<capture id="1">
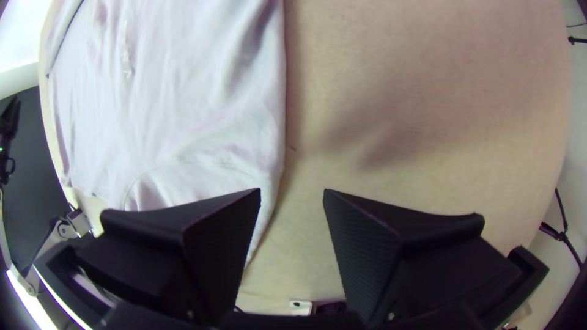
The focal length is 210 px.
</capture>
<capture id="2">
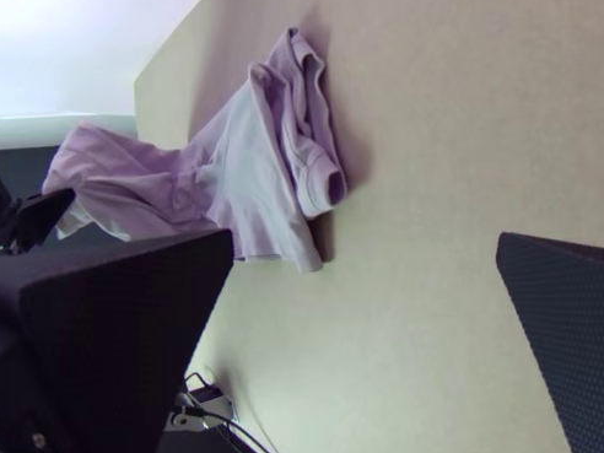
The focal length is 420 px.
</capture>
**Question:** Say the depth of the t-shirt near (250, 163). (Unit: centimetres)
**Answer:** 44.4cm

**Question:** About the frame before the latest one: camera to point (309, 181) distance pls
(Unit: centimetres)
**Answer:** 13.2cm

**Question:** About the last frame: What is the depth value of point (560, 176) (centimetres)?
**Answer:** 19.9cm

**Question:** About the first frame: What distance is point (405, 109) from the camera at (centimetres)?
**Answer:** 10.5cm

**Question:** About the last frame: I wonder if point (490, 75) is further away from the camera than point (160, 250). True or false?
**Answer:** true

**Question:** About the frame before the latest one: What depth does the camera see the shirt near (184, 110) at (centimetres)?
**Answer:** 13.8cm

